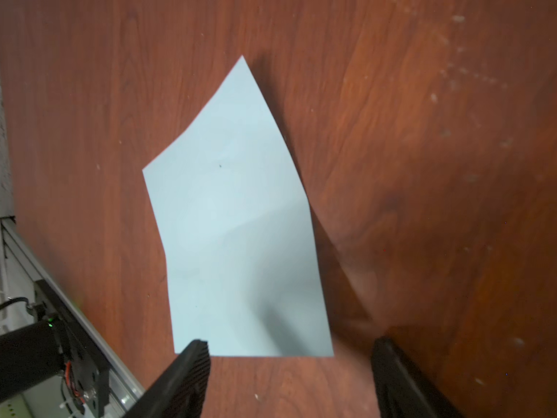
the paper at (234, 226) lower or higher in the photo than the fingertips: higher
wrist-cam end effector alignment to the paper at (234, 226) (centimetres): left by 3.2, up by 2.6
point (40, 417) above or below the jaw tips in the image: below
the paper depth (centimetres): 12.8
